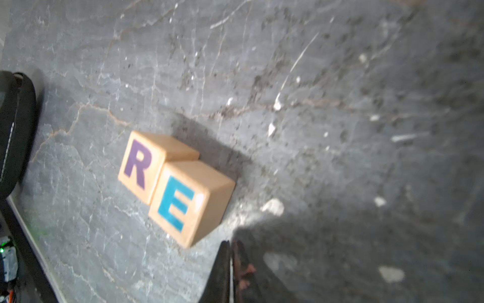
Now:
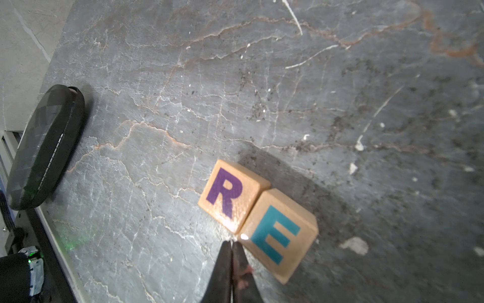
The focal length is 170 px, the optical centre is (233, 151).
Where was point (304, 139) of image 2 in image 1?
[228, 104]
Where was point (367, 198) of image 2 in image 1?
[283, 159]
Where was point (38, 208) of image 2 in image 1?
[10, 201]
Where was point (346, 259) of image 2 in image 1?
[265, 221]
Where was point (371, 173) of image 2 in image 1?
[287, 133]
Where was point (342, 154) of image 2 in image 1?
[262, 115]
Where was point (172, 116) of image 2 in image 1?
[112, 94]
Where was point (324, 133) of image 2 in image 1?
[246, 95]
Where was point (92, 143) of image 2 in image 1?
[47, 130]
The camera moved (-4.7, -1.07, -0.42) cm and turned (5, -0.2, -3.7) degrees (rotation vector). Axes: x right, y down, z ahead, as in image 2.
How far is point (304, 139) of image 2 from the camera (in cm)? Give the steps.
In image 1: (228, 104)
Lens distortion: small
With the camera's turn undone = (228, 104) rotated by (-5, 0.2, 3.7) degrees = (231, 119)
Parallax in x = 231 − 304 = -73 px
Pixels from centre = 231 − 233 = -2 px
Depth = (focal length × move right − pixels from centre × move ahead) ÷ parallax = (170 × (-4.7) − (-2) × (-0.42)) ÷ (-73) = (-799 − 0.84) ÷ (-73) = -799.84 ÷ (-73) = 11.0 cm
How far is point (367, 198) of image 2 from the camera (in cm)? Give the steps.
In image 1: (283, 159)
Lens distortion: small
With the camera's turn undone = (283, 159) rotated by (-5, 0.2, 3.7) degrees = (283, 177)
Parallax in x = 283 − 367 = -84 px
Pixels from centre = 283 − 233 = 50 px
Depth = (focal length × move right − pixels from centre × move ahead) ÷ parallax = (170 × (-4.7) − 50 × (-0.42)) ÷ (-84) = (-799 − (-21)) ÷ (-84) = -778 ÷ (-84) = 9.3 cm
